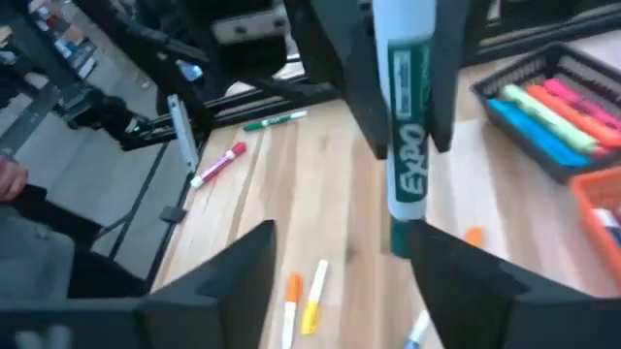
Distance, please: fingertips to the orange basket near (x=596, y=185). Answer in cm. 29.5 cm
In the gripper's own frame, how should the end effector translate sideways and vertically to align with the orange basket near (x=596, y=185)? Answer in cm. 24.2 cm to the right and 5.0 cm down
